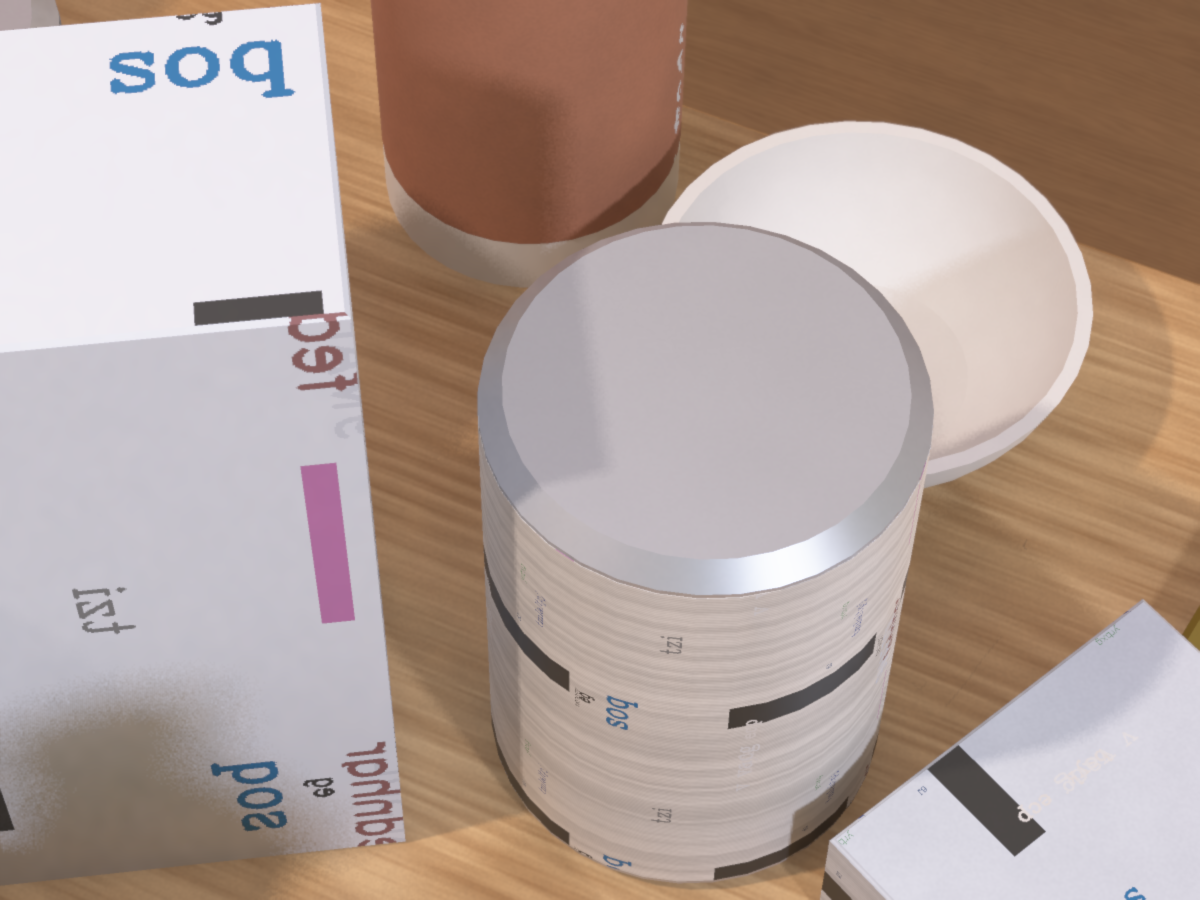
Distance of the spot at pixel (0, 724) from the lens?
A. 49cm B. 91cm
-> A. 49cm
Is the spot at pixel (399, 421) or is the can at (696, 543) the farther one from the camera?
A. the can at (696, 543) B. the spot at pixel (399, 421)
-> B. the spot at pixel (399, 421)
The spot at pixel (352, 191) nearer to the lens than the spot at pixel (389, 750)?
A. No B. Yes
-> A. No
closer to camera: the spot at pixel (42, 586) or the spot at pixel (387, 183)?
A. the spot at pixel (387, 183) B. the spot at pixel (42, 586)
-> B. the spot at pixel (42, 586)
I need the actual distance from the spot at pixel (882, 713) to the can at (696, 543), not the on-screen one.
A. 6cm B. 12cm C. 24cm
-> B. 12cm
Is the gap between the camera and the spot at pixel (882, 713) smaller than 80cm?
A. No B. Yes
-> B. Yes
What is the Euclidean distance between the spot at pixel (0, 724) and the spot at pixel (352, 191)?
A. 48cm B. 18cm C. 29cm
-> B. 18cm
